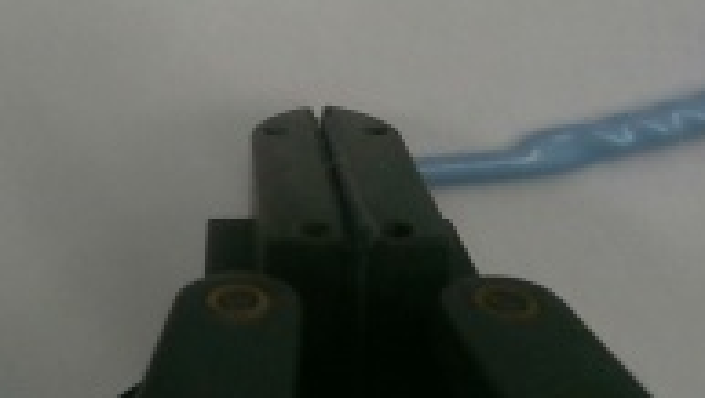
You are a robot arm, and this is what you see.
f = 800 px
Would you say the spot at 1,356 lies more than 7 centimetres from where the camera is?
Yep

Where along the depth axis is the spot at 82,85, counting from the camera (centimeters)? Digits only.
11.7

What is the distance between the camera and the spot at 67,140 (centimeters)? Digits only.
11.7

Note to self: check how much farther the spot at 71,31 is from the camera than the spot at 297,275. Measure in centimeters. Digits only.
4.2

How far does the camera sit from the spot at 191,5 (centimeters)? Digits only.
11.7

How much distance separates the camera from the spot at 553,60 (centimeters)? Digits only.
11.4

